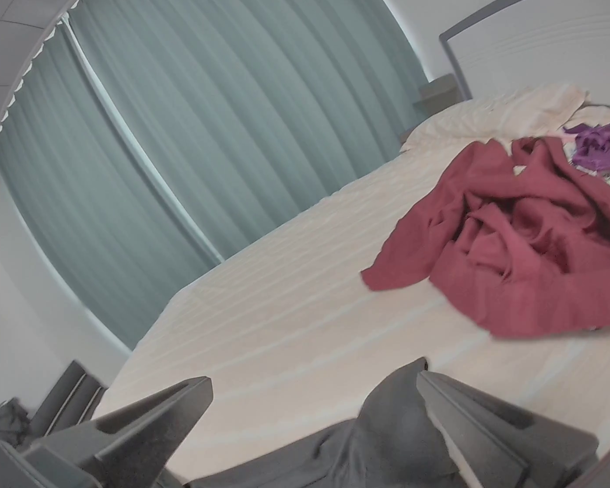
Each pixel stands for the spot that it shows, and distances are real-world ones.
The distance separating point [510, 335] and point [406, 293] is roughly 16.4 centimetres.
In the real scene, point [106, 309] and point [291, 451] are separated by 240.5 centimetres, point to point.
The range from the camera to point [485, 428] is 4.0 centimetres.
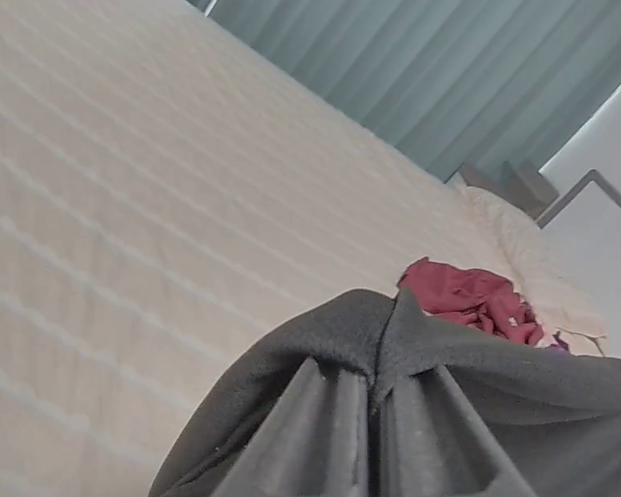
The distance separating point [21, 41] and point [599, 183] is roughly 200.1 centimetres.
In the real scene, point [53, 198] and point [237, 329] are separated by 29.3 centimetres, point to point.
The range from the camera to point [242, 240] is 69.5 centimetres.
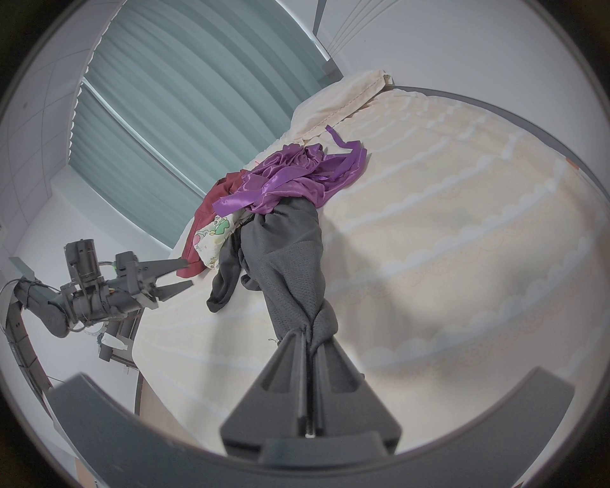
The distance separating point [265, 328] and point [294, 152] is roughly 35.0 centimetres.
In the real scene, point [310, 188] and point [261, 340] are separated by 24.3 centimetres, point to point.
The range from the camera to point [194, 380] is 21.7 centimetres.
